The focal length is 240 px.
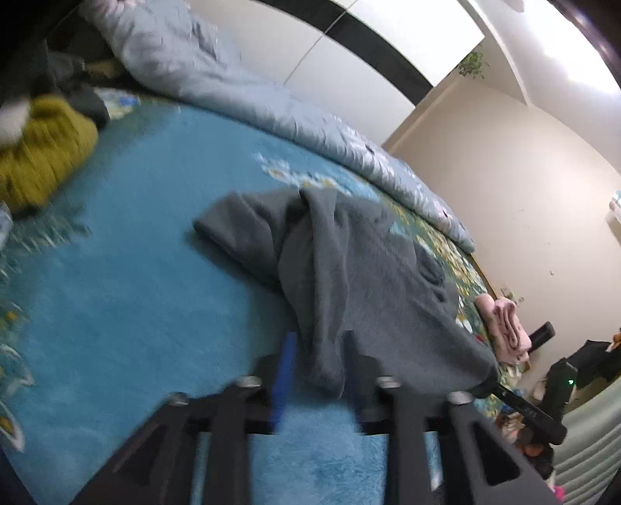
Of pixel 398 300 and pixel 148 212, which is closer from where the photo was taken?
pixel 148 212

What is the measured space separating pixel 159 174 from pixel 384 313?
0.953ft

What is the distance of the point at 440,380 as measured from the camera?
0.222 meters

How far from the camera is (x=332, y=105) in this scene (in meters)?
1.511

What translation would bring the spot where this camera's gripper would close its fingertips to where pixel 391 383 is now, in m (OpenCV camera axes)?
(0.029, 0.006, -0.052)

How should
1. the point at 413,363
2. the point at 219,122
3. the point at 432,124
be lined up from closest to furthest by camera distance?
the point at 413,363 < the point at 219,122 < the point at 432,124

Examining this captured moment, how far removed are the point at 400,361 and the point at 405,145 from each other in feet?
12.255

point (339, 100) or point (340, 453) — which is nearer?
point (340, 453)

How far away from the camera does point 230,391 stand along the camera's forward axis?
0.242 ft

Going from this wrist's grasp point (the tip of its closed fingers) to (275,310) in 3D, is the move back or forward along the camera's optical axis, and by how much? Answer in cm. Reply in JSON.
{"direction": "forward", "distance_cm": 6.8}

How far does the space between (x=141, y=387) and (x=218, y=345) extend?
0.063 m

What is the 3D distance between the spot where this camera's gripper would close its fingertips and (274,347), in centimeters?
5.7

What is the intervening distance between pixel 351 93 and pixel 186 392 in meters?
2.007

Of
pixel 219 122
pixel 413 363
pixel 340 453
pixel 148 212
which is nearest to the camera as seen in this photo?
pixel 340 453

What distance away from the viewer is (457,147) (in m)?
2.309

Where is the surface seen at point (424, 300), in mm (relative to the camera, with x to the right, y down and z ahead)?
(122, 30, 244)

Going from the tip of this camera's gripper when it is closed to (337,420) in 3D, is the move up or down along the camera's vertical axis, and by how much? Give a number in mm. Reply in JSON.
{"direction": "down", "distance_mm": 80}

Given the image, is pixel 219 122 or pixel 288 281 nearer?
pixel 288 281

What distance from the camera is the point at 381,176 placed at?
0.674 m

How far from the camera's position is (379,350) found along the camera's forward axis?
0.663ft

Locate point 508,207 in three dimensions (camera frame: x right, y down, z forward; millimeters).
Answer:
(1967, -666, 1754)

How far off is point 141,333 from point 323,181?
17.57 inches

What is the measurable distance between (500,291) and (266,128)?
7.616 feet

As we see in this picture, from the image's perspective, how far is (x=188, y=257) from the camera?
177 mm

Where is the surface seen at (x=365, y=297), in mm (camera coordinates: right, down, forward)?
(47, 23, 218)

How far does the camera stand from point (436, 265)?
15.06 inches

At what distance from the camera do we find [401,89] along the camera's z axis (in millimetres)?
1445
